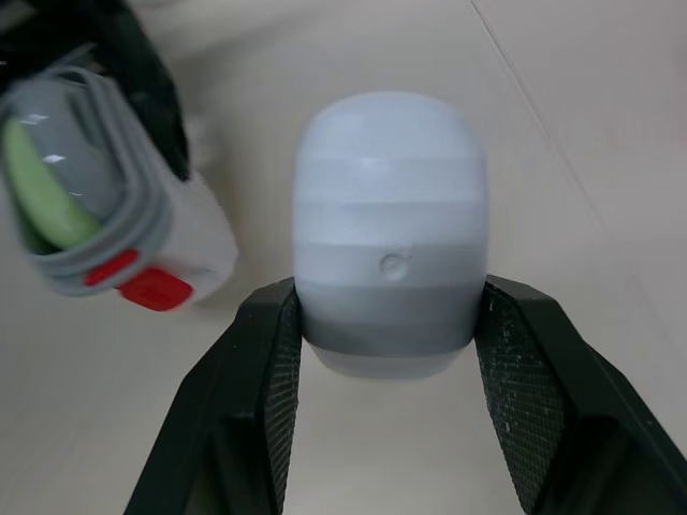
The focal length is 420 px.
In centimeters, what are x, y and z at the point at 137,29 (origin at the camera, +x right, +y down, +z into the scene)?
(-7.2, -7.9, 14.3)

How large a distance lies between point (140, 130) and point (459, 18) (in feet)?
0.537

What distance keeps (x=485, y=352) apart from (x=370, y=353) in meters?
0.024

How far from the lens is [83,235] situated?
10.1cm

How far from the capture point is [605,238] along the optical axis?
0.172 metres

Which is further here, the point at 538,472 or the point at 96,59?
the point at 96,59

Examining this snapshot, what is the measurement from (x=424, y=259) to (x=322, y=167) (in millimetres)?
28

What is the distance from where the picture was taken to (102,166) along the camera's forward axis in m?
0.102

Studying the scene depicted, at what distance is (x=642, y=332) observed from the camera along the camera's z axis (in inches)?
6.15

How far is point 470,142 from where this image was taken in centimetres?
8.7

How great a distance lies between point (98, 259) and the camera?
101 millimetres

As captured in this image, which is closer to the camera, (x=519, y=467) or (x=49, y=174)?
(x=519, y=467)

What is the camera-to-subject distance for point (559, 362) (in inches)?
2.46

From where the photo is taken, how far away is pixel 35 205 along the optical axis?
0.098 metres

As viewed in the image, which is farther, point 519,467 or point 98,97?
point 98,97

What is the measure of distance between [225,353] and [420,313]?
3.7 cm

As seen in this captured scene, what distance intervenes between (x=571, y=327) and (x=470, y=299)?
2.1 centimetres

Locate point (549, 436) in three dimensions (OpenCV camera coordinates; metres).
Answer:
(0.030, 0.027, 0.062)

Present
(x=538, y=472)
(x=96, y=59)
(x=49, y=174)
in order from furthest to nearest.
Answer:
(x=96, y=59) → (x=49, y=174) → (x=538, y=472)

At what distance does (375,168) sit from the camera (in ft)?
0.266

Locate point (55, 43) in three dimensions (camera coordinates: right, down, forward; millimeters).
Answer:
(-93, -69, 133)

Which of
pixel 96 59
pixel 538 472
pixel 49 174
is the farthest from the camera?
pixel 96 59

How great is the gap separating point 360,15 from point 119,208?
0.521ft
